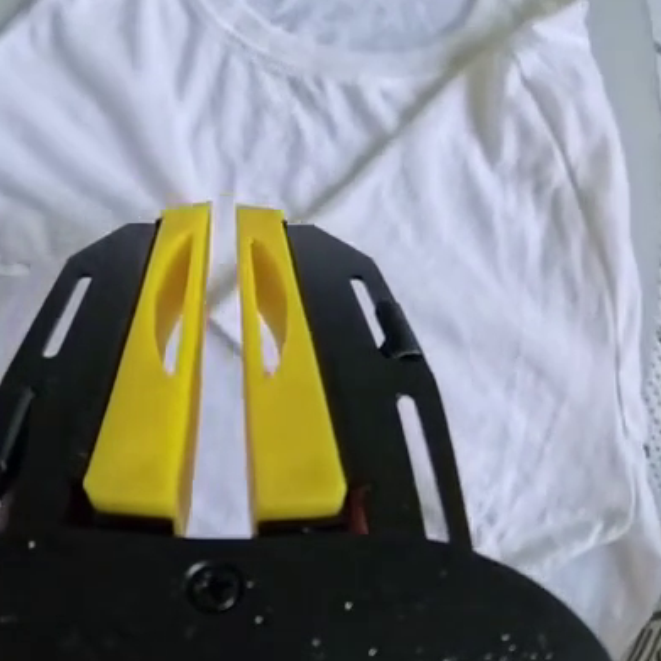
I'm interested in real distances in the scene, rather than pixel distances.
> What's the spatial distance between pixel (509, 120) and pixel (232, 54)?
160 mm
> What's the spatial distance between pixel (289, 296) and pixel (159, 472)?
40 mm
> What's the spatial distance between pixel (382, 215) and pixel (279, 415)?
177 mm
> What distance separates pixel (509, 120) from the camera?
233 mm
> Find out if pixel (279, 415) is farther than 47 mm from the camera
Yes
> depth from camera for pixel (382, 215)
234 mm
